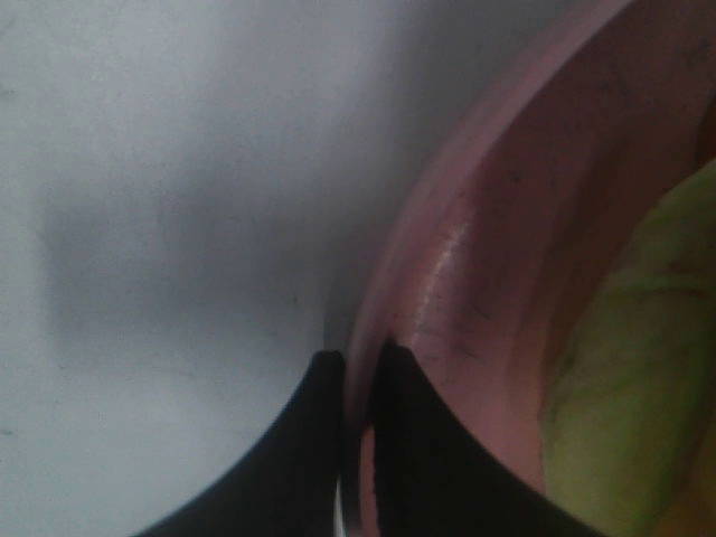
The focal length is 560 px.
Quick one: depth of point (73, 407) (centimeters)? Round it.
13 cm
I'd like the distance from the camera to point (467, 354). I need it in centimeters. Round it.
12 cm
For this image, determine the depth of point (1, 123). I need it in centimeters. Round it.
10 cm
